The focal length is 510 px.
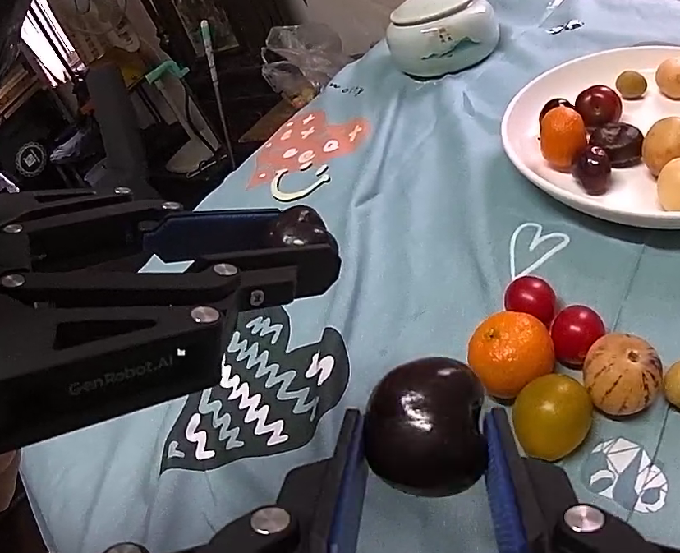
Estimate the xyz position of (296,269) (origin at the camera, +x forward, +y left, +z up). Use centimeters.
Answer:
(16.6, 1.4, 0.2)

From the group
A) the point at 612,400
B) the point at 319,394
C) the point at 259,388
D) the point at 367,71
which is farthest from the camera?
the point at 367,71

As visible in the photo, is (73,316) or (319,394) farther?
(319,394)

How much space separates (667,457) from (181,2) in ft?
6.45

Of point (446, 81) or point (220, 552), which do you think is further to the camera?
point (446, 81)

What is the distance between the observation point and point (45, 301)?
10.8 cm

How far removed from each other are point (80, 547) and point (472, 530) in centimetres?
29.5

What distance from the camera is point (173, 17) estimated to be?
1.73m

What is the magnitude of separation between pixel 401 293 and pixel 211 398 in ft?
0.51

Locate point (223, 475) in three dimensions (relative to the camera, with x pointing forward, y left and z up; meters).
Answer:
(0.300, 0.078, -0.124)

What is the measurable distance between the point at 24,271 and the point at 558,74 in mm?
447

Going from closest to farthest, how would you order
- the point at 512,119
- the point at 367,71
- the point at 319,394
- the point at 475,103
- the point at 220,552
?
the point at 220,552
the point at 319,394
the point at 512,119
the point at 475,103
the point at 367,71

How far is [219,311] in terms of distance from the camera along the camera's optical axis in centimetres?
12.7

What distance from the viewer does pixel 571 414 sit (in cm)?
20.8

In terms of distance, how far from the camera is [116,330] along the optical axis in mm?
104

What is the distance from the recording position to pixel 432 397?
0.356 feet

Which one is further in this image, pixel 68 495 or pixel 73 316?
pixel 68 495

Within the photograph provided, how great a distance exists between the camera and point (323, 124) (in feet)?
1.87

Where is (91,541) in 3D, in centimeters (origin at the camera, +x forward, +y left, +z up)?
(30.9, 19.6, -19.1)

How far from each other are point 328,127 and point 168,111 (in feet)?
8.38

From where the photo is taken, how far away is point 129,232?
0.17 m

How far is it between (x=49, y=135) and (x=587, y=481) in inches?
197.49

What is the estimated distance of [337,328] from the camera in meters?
0.34
